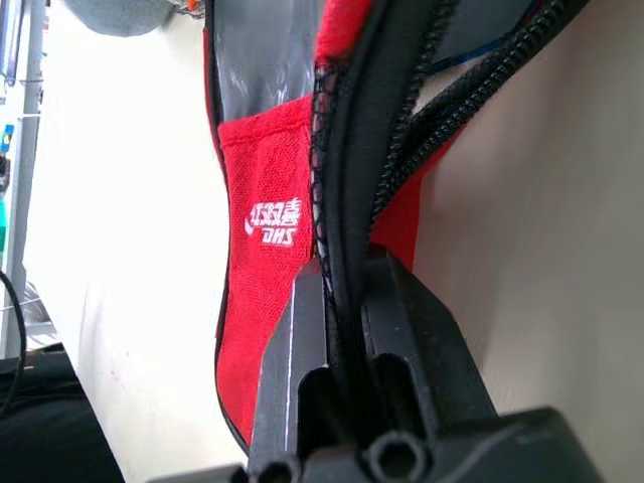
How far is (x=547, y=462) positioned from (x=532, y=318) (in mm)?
52

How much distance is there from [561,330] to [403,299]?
44mm

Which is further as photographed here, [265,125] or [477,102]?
[265,125]

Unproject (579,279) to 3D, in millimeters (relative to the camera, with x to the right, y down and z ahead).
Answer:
(57, 8, 86)

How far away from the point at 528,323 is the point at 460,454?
0.054 meters

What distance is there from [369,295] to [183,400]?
0.191 metres

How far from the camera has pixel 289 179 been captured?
0.413ft

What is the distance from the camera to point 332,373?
6.2 cm

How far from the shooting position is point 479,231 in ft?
0.324

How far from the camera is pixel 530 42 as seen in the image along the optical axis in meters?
0.077

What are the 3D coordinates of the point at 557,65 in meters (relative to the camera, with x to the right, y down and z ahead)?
(0.055, -0.040, 0.090)

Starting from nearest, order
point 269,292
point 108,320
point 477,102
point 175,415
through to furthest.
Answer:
point 477,102 < point 269,292 < point 175,415 < point 108,320

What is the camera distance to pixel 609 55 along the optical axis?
0.084m

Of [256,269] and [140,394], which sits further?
[140,394]

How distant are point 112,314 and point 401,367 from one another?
12.57 inches

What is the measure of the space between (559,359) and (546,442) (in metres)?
0.048

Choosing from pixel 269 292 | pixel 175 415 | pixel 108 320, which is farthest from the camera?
pixel 108 320

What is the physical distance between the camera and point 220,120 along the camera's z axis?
170 millimetres

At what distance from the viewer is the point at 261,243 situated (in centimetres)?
13.7

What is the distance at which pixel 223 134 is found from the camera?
0.501 feet

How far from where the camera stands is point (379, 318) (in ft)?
0.215

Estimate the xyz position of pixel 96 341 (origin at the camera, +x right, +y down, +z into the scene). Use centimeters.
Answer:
(-19.1, 8.7, 33.9)
